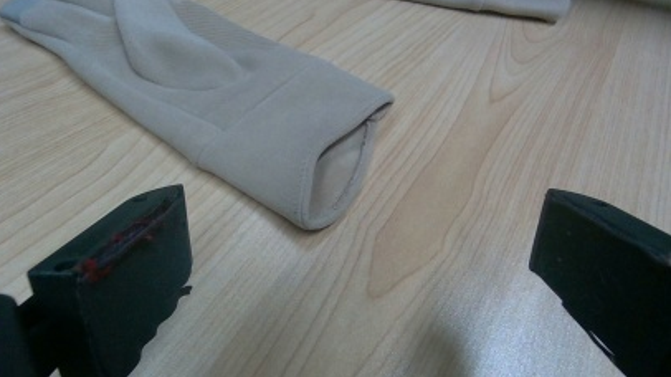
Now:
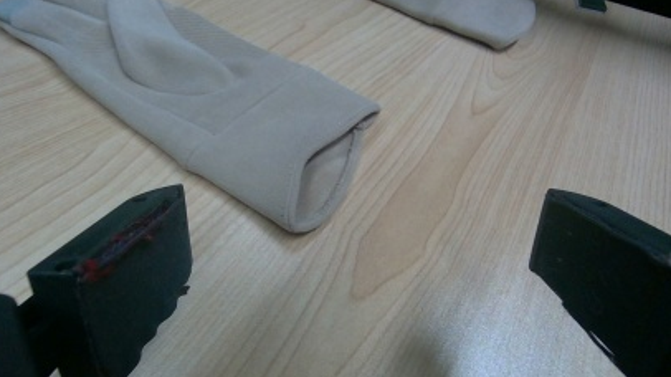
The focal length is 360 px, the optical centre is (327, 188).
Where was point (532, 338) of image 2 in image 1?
[559, 336]
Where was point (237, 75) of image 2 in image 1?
[246, 68]
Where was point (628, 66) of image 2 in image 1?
[659, 45]
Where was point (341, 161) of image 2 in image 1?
[354, 154]
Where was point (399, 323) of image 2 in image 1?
[417, 322]
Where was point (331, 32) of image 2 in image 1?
[341, 20]
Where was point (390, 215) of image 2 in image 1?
[407, 210]
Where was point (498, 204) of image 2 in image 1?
[519, 195]
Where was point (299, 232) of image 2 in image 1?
[313, 229]
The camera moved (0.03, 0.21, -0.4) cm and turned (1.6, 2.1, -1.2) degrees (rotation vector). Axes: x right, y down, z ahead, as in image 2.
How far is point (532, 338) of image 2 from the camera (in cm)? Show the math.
In image 1: (559, 336)
Lens distortion: small
With the camera's turn undone = (559, 336) rotated by (-1.6, -2.1, 1.2) degrees = (540, 349)
Disparity in y = 349 - 338 = 11 px
Pixels from centre = 349 - 188 = 161 px
Depth = (focal length * move down - pixels from centre * move ahead) / disparity = (360 * 0.21 - 161 * (-0.4)) / 11 = (75.6 - (-64.4)) / 11 = 140 / 11 = 12.7 cm
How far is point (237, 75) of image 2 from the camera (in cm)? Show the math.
In image 1: (246, 68)
Lens distortion: small
With the camera's turn undone = (246, 68) rotated by (-1.6, -2.1, 1.2) degrees = (235, 76)
Disparity in x = 235 - 237 = -2 px, too small to triangulate
Depth: about 19.8 cm
